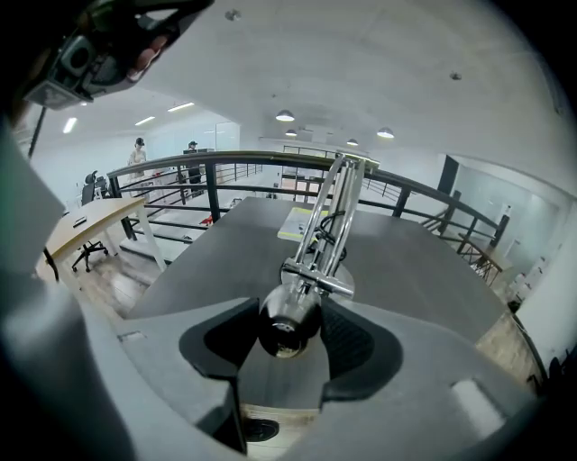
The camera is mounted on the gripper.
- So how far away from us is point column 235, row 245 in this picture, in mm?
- approximately 370 millimetres
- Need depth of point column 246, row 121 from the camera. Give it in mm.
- approximately 3934 millimetres
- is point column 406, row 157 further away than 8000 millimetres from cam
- no
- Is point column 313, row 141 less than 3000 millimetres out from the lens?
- no
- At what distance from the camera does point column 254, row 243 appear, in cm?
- approximately 38.5 centimetres
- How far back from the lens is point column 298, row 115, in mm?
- approximately 4369 millimetres
